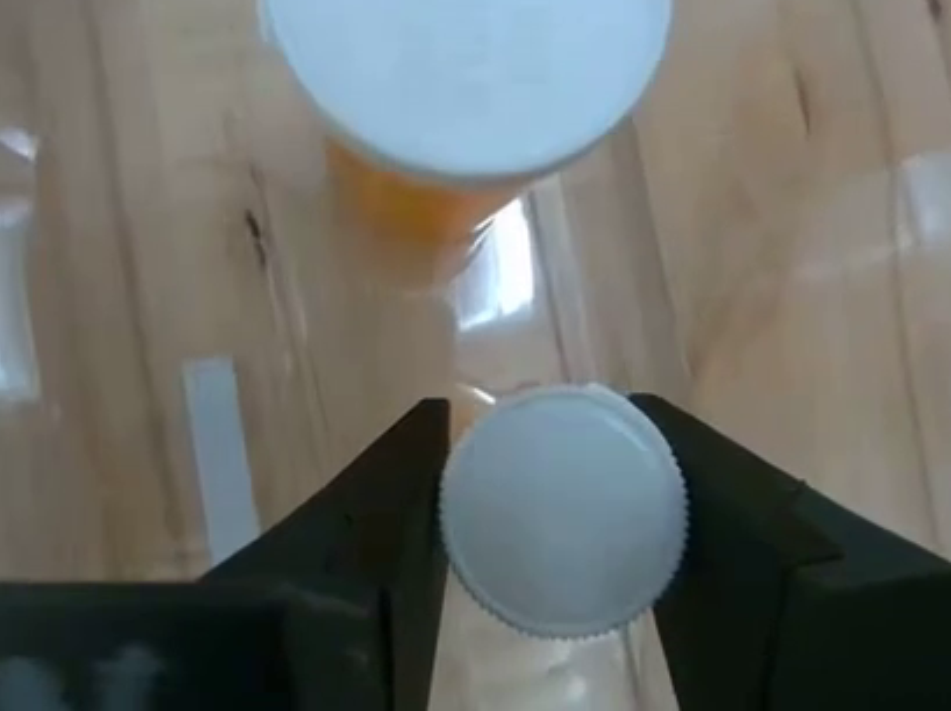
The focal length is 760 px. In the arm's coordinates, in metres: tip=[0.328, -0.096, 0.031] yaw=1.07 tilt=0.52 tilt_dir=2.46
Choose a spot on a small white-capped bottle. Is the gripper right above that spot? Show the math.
Small white-capped bottle: pixel (559, 507)
Spot straight below the gripper: (514, 424)
Gap right in the picture ~ -0.001 m
Gap up in the picture ~ -0.009 m
Picture right, in the arm's axes = (cos(yaw), sin(yaw)) = (cos(1.07), sin(1.07)) = (0.480, 0.877)
Picture up, in the arm's axes = (-sin(yaw), cos(yaw)) = (-0.877, 0.480)
Move = gap right * picture right + gap up * picture up = -0.001 * (0.480, 0.877) + (-0.009) * (-0.877, 0.480) = (0.007, -0.005) m
Target = tip + move = (0.328, -0.096) + (0.007, -0.005) = (0.335, -0.101) m
Distance to move = sqrt(0.007**2 + (-0.005)**2) = 0.009 m
Lined up (within 0.02 m)? 0.009 < 0.02, so yes
